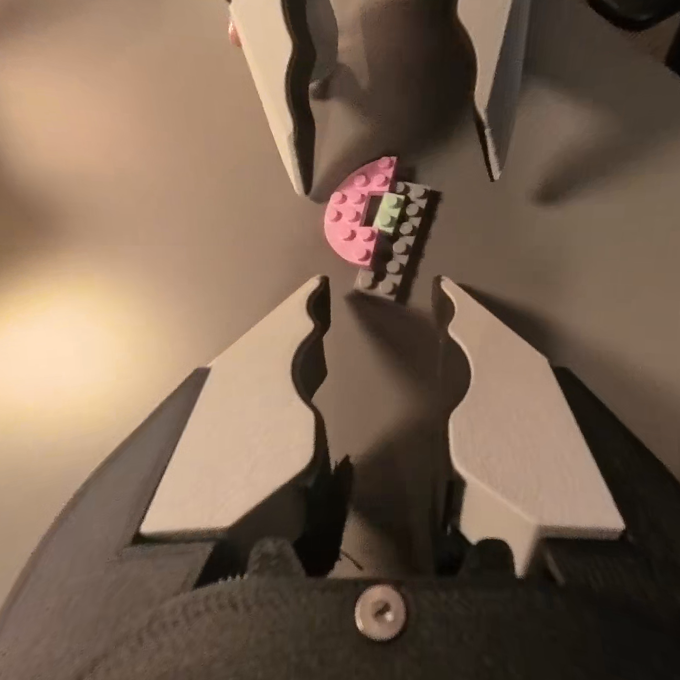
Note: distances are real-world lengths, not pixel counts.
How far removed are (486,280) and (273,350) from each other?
3.41 inches

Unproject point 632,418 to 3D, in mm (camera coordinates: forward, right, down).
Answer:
(126, 94, 25)

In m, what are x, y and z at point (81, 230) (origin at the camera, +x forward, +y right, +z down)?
(0.195, -0.109, -0.049)

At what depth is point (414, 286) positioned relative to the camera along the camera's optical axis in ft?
0.504

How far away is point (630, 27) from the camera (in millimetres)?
257

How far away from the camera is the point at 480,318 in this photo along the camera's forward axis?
107mm

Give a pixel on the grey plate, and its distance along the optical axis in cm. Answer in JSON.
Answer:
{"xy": [401, 252], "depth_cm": 15.3}

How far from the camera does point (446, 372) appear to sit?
0.356 feet

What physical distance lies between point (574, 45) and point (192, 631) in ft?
0.732

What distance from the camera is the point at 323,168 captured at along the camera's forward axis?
0.574ft

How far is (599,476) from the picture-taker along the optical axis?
67 millimetres

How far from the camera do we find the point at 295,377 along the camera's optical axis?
9.4 centimetres

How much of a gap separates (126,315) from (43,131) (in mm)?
111

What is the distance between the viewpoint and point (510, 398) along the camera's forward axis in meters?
0.083

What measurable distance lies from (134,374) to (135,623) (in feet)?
0.417
